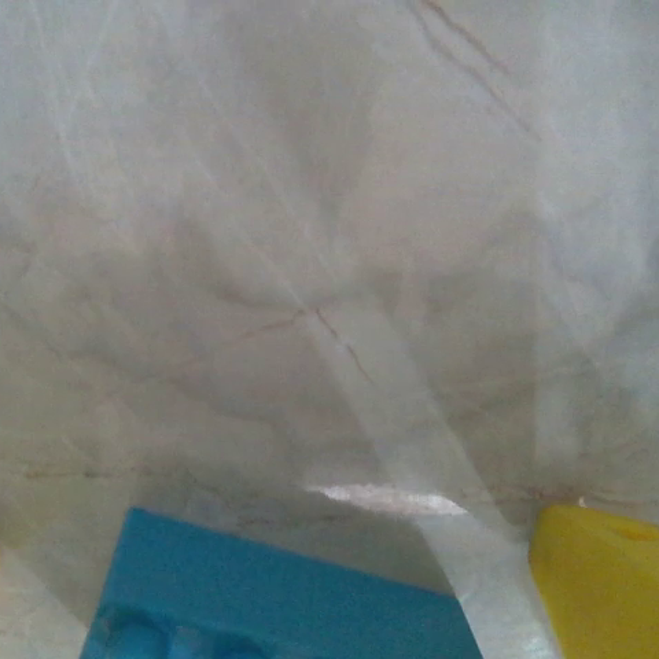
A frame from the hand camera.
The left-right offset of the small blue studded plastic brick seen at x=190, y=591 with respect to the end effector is 11 millimetres to the left.
